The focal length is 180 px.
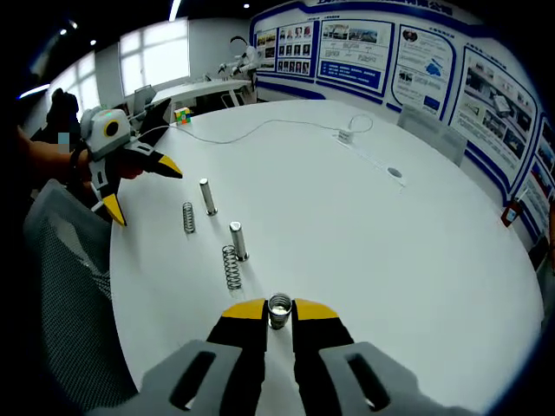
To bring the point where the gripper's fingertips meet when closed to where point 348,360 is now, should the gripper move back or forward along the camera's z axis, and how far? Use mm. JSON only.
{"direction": "back", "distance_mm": 80}

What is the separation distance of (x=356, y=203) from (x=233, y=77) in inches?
107.69

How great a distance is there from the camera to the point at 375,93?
5.436 ft

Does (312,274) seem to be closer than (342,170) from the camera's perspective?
Yes

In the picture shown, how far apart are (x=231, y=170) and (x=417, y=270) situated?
364 millimetres

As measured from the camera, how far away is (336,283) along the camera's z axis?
0.635ft

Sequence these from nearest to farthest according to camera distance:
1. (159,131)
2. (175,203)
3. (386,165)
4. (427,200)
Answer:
(175,203) < (427,200) < (386,165) < (159,131)

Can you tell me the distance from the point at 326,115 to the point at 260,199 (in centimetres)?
58.1

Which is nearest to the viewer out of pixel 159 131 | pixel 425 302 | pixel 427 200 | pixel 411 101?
pixel 425 302

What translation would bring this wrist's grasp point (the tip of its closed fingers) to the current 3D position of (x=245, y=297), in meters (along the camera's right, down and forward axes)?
(-0.041, 0.027, 0.053)

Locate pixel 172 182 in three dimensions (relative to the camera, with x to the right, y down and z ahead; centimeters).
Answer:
(-21.3, -6.2, 31.0)

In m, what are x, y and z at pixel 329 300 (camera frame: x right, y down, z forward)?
(0.054, 0.094, 0.179)

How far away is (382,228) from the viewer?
10.04 inches

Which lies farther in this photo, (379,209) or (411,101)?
(411,101)

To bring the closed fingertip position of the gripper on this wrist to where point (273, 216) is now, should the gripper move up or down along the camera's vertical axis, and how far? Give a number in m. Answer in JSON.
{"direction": "up", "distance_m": 0.059}

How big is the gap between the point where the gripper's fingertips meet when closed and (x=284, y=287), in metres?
0.067

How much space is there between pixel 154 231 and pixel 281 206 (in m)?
0.200

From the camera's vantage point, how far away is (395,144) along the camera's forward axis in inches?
20.90

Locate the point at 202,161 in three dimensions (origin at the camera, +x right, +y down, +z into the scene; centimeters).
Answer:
(-17.1, -11.5, 36.4)

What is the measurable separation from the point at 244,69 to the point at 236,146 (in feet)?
7.677

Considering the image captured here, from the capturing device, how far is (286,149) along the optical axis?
1.340 feet

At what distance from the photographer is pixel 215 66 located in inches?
118.36

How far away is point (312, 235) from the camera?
241 millimetres

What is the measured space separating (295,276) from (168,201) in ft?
0.791

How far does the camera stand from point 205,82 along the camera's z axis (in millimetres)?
2101

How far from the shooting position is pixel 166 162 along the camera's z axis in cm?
22.7

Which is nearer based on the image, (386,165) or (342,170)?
(342,170)
